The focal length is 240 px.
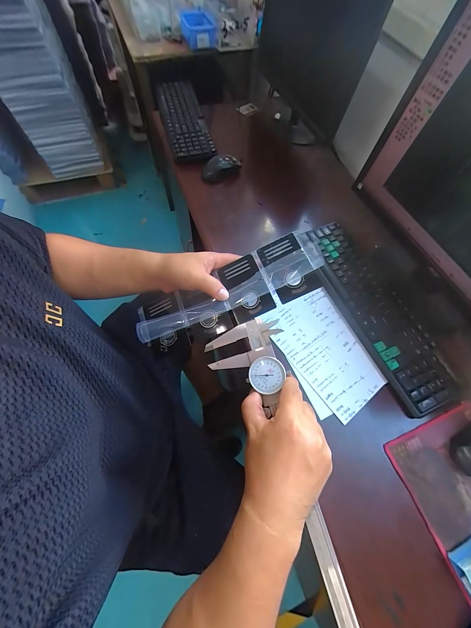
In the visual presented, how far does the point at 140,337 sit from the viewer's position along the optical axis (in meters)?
0.344

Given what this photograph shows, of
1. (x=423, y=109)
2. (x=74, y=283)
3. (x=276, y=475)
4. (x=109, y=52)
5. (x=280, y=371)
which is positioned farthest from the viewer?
(x=109, y=52)

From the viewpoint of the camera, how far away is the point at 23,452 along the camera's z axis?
7.18 inches

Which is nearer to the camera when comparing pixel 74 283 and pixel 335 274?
pixel 74 283

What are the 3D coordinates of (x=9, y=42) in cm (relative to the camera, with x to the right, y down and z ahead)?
(-84.3, -101.4, 88.8)

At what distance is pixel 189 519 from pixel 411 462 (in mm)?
385

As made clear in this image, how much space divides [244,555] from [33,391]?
0.229 meters

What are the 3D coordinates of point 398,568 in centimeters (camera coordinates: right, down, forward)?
(25.0, 39.0, 36.5)

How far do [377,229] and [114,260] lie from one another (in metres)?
0.583

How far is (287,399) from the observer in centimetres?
24.4

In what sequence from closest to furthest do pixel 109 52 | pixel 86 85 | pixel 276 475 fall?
pixel 276 475
pixel 86 85
pixel 109 52

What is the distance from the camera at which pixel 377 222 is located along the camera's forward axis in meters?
0.570

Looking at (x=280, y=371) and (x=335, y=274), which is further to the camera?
(x=335, y=274)

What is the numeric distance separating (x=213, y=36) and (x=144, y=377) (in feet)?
3.791

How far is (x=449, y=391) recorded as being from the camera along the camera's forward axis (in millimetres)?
427

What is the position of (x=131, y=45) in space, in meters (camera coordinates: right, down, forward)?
(-0.356, -0.921, 0.814)

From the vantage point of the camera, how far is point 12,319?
212 mm

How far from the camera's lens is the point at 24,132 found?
112.0 cm

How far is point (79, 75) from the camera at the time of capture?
139.0 cm

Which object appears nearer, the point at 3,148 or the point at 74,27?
the point at 3,148

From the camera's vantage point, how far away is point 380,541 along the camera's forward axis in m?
0.393

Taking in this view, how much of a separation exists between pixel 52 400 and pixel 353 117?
0.890 m

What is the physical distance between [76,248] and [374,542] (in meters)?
0.666
